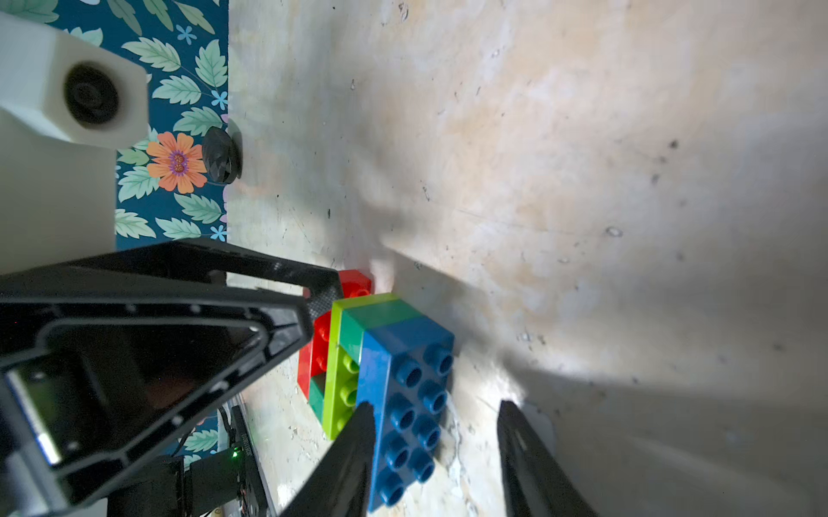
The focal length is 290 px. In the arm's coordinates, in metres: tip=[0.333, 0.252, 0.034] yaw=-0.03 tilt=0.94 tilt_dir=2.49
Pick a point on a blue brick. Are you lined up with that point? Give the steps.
Blue brick: pixel (403, 402)
Spot straight below the gripper: (476, 394)
Gap right in the picture: about -0.014 m
Gap up in the picture: about 0.000 m
Picture right, in the arm's axes = (cos(yaw), sin(yaw)) = (cos(-0.03), sin(-0.03)) = (1.000, -0.030)
Picture up, in the arm's axes = (-sin(yaw), cos(yaw)) = (0.030, 1.000)
Move = gap right * picture right + gap up * picture up = -0.014 * (1.000, -0.030) + 0.000 * (0.030, 1.000) = (-0.014, 0.000) m
Goal = tip + move = (0.333, 0.252) + (-0.014, 0.000) = (0.319, 0.252) m
Distance to move = sqrt((-0.014)^2 + 0.000^2) = 0.014 m
Lined up (within 0.02 m)? 0.014 < 0.02, so yes
